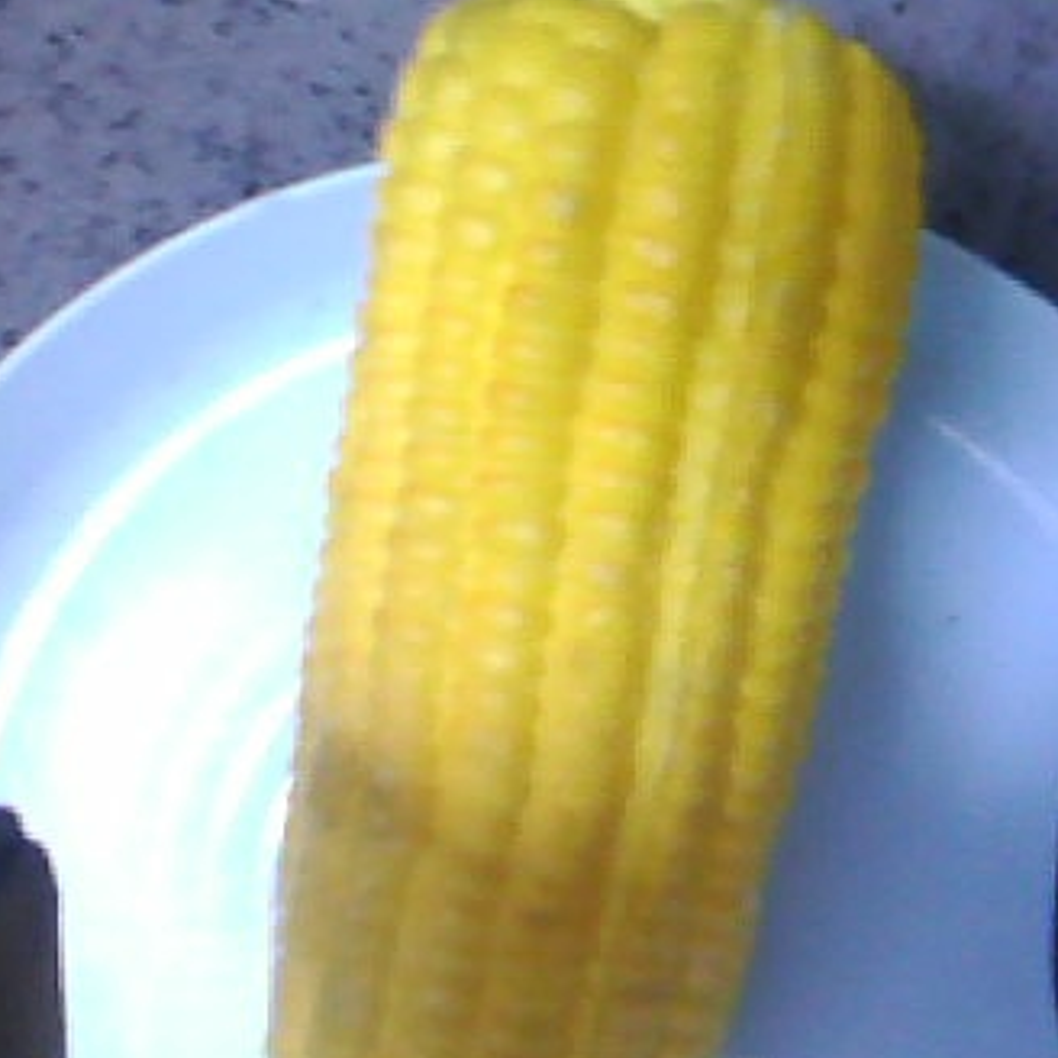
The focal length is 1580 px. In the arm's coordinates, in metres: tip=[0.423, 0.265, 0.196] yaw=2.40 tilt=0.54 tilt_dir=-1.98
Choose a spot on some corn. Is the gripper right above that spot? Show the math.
Corn: at (653, 208)
Going straight down, the gripper lands at: (631, 876)
Gap right in the image: about 0.005 m
Gap up in the image: about 0.056 m
Image right, in the arm's axes = (cos(yaw), sin(yaw)) = (cos(2.40), sin(2.40)) = (-0.737, 0.675)
Image up, in the arm's axes = (-sin(yaw), cos(yaw)) = (-0.675, -0.737)
Move = gap right * image right + gap up * image up = 0.005 * (-0.737, 0.675) + 0.056 * (-0.675, -0.737) = (-0.041, -0.038) m
Goal = tip + move = (0.423, 0.265) + (-0.041, -0.038) = (0.382, 0.227) m
Distance to move = sqrt((-0.041)^2 + (-0.038)^2) = 0.056 m
Lined up (within 0.02 m)? 0.056 >= 0.02, so no
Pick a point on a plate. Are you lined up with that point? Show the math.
Plate: at (56, 633)
Going straight down, the gripper lands at: (631, 876)
Gap right in the image: about -0.077 m
Gap up in the image: about 0.025 m
Image right, in the arm's axes = (cos(yaw), sin(yaw)) = (cos(2.40), sin(2.40)) = (-0.737, 0.675)
Image up, in the arm's axes = (-sin(yaw), cos(yaw)) = (-0.675, -0.737)
Move = gap right * image right + gap up * image up = -0.077 * (-0.737, 0.675) + 0.025 * (-0.675, -0.737) = (0.040, -0.070) m
Goal = tip + move = (0.423, 0.265) + (0.040, -0.070) = (0.463, 0.195) m
Distance to move = sqrt(0.040^2 + (-0.070)^2) = 0.081 m
Lined up (within 0.02 m)? 0.081 >= 0.02, so no
